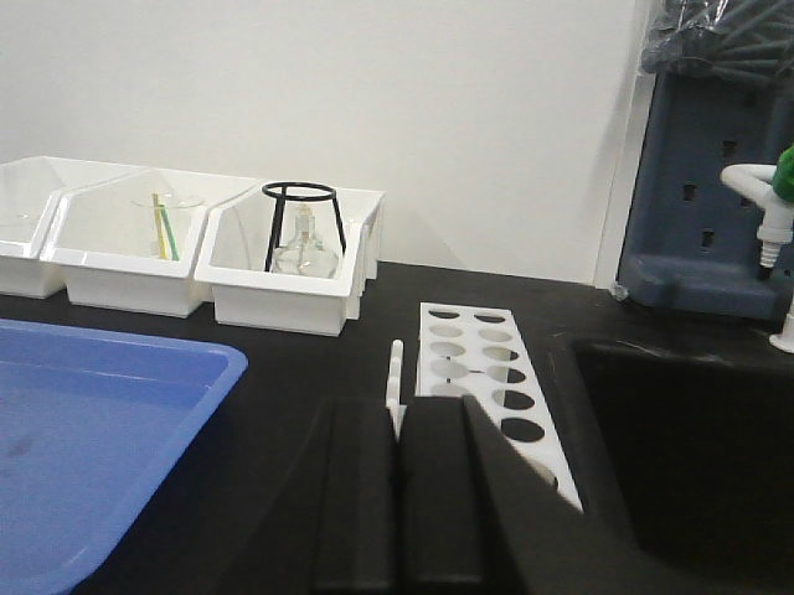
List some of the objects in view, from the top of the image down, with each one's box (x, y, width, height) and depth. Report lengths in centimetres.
1. clear plastic bag: [643, 0, 151, 97], 64.4 cm
2. blue plastic drying rack: [618, 73, 176, 247], 77.8 cm
3. white plastic bin: [0, 156, 140, 142], 79.0 cm
4. white plastic bin: [42, 169, 216, 148], 73.6 cm
5. black metal ring stand: [262, 182, 84, 89], 69.1 cm
6. white plastic bin: [195, 187, 188, 149], 66.5 cm
7. clear glass flask: [273, 203, 66, 75], 68.2 cm
8. white rack with holes: [417, 302, 165, 207], 39.2 cm
9. blue plastic tray: [0, 320, 247, 275], 44.7 cm

